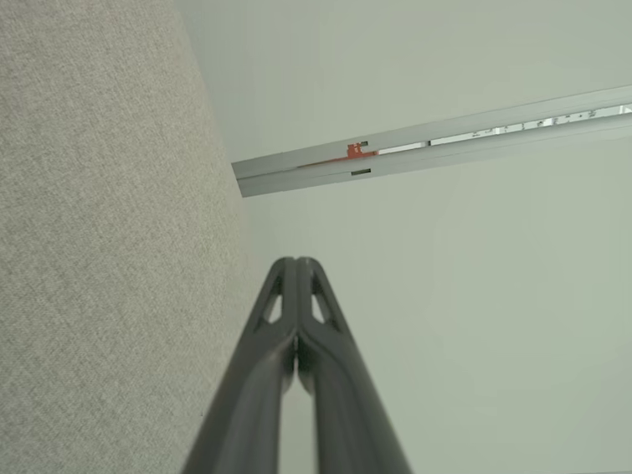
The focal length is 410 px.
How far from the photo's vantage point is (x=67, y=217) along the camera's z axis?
0.183 meters

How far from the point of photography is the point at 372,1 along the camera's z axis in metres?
0.606

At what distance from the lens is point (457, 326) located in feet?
2.865

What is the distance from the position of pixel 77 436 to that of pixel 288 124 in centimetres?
61.4

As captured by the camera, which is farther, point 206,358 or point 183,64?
point 183,64

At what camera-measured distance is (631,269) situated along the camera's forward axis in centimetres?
76.7

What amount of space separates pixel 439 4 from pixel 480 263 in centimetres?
45.1

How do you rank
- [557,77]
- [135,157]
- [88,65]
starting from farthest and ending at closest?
[557,77] > [135,157] > [88,65]

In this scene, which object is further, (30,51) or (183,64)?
(183,64)

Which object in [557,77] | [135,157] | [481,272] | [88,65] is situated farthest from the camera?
[481,272]

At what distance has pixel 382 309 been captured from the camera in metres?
0.877

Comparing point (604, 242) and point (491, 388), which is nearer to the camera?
point (604, 242)

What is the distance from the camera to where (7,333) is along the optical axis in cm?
14.5

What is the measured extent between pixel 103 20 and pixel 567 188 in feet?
2.383

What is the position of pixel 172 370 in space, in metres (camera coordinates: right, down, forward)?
(-0.090, 0.084, 0.246)

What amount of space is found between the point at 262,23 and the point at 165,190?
0.472m

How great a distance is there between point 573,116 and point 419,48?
0.857 ft

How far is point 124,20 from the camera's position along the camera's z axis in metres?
0.258

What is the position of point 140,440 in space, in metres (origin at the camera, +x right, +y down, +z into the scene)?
(-0.095, 0.110, 0.209)

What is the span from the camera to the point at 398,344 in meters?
0.918

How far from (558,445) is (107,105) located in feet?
3.959

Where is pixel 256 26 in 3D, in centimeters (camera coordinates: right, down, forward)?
(-9.3, -32.9, 63.8)

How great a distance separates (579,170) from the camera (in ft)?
2.281
